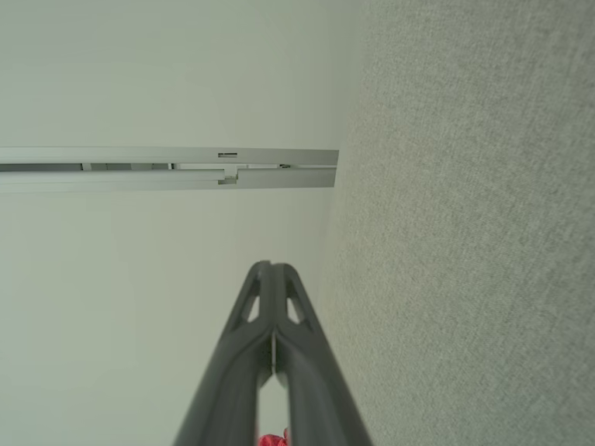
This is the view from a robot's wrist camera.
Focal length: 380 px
The depth at the spot at pixel (65,46) is 58.1 centimeters.
The distance between the lens and the spot at pixel (132,74) is 61.8 centimeters.
The distance from the camera to the spot at pixel (427,430) comes out to 22.4 centimeters.
Seen from the camera, the spot at pixel (520,240) lies at a depth of 16.2 centimeters.
Seen from the camera, the spot at pixel (593,336) lies at a depth of 13.2 centimeters.
From the viewpoint of this photo, the spot at pixel (65,313) is 77.9 centimeters away.
The segment joining the spot at pixel (147,48) and the spot at pixel (427,430) has a length of 64.0 centimeters.
